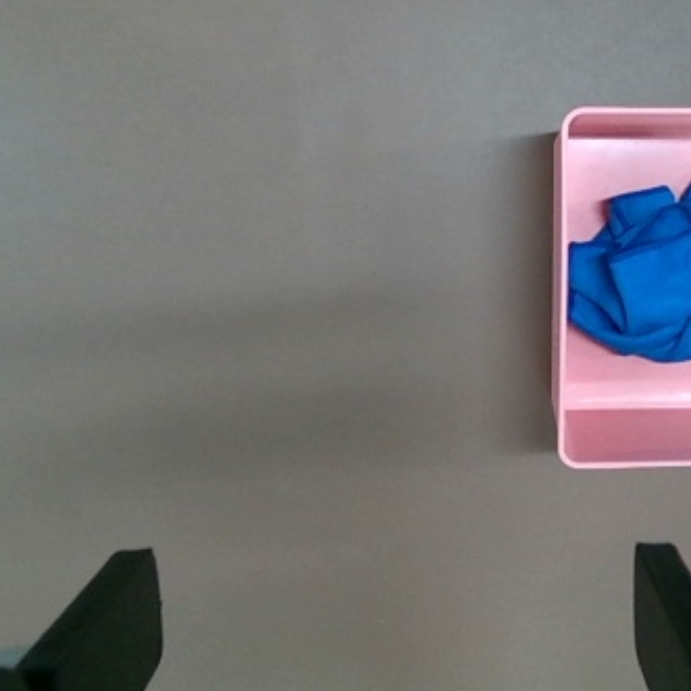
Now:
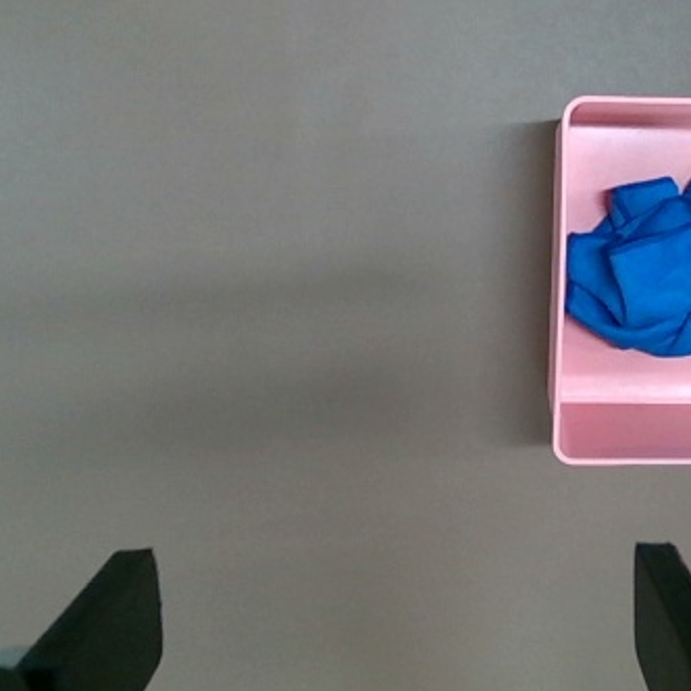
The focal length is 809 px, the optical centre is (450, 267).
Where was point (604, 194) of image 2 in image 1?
[603, 204]
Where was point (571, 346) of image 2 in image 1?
[574, 354]
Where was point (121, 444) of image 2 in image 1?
[131, 458]
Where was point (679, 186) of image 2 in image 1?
[675, 194]
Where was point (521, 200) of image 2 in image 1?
[521, 211]
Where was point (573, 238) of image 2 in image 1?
[573, 247]
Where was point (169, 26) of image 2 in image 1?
[175, 46]
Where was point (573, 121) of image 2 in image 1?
[571, 133]
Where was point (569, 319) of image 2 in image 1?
[571, 327]
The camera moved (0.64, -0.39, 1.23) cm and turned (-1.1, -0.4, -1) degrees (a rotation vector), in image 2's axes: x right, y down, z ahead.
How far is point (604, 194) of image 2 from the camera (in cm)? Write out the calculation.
Same point in image 1: (603, 204)
Lens distortion: small
Corrected for the turn = (603, 204) rotated by (1.1, 0.4, 1) degrees = (610, 191)
Disparity in x = 610 - 604 = 6 px, too small to triangulate
Depth by eye: about 60.8 cm
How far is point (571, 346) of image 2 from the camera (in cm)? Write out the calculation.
Same point in image 1: (574, 354)
Lens distortion: small
Corrected for the turn = (574, 354) rotated by (1.1, 0.4, 1) degrees = (578, 341)
Disparity in x = 578 - 571 = 7 px, too small to triangulate
Depth by eye: about 62.6 cm
